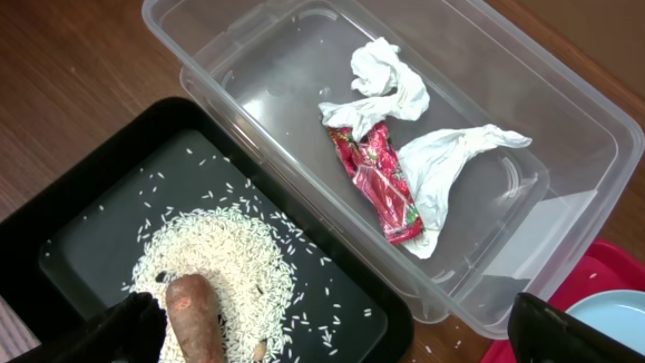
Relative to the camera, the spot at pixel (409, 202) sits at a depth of 29.6 centimetres.
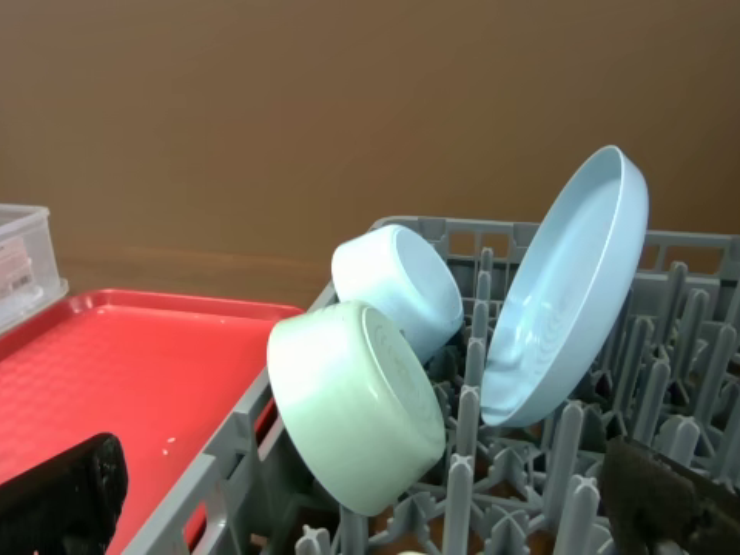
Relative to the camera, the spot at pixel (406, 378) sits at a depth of 26.7 centimetres.
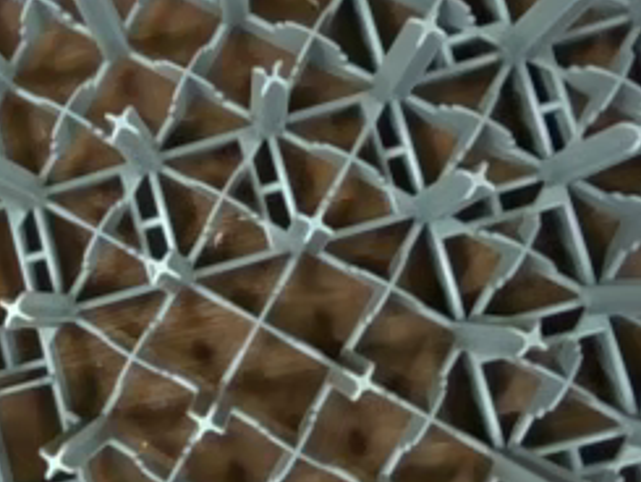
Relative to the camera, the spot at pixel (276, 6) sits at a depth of 37.8 centimetres.
